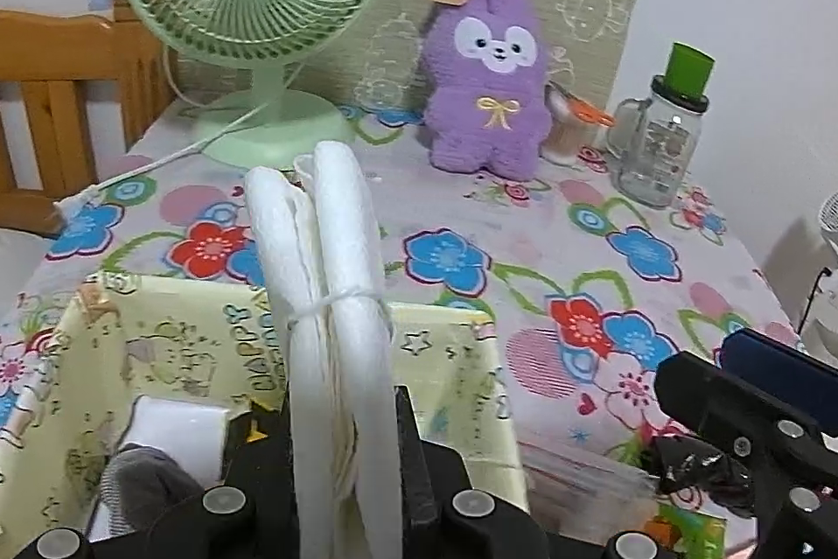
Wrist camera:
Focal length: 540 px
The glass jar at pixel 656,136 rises 133 mm from the table.
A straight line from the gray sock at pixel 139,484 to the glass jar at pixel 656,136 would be 580 mm long.
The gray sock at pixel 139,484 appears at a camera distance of 201 mm.
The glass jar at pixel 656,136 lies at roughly 510 mm from the camera.
